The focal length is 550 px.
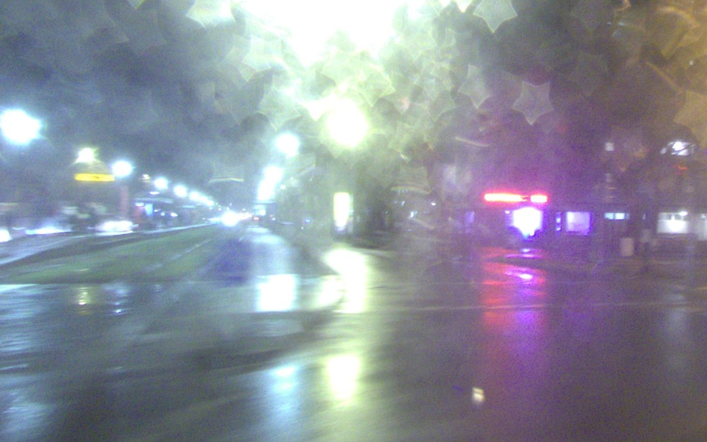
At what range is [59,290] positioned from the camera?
38.9 feet

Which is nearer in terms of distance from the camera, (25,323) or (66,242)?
(25,323)

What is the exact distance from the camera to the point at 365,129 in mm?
58071

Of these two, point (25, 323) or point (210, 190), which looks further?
point (25, 323)

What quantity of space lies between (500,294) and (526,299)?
768mm

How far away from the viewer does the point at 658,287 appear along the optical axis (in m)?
13.0

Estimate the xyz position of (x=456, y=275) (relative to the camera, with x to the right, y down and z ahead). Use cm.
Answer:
(294, 148, 1548)

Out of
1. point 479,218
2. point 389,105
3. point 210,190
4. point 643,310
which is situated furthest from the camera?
point 389,105

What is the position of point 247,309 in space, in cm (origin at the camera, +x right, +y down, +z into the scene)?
(-164, 134, 901)

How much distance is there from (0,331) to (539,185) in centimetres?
4361

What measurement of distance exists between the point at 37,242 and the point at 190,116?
19.4 metres

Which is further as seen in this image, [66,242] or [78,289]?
[66,242]

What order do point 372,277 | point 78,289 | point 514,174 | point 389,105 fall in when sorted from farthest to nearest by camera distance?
point 389,105
point 514,174
point 372,277
point 78,289

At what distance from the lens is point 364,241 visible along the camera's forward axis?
131ft

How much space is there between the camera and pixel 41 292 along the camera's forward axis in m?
11.3

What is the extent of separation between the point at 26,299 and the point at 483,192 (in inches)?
1657

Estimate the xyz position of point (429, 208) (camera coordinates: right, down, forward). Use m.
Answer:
(6.58, -1.02, 46.47)

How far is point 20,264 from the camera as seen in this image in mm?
17763

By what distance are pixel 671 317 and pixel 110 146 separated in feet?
242

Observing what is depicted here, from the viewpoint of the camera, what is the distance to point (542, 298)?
35.7 feet

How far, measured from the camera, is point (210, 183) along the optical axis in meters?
6.58

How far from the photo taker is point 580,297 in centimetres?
1119

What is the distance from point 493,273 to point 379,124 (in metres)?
34.4
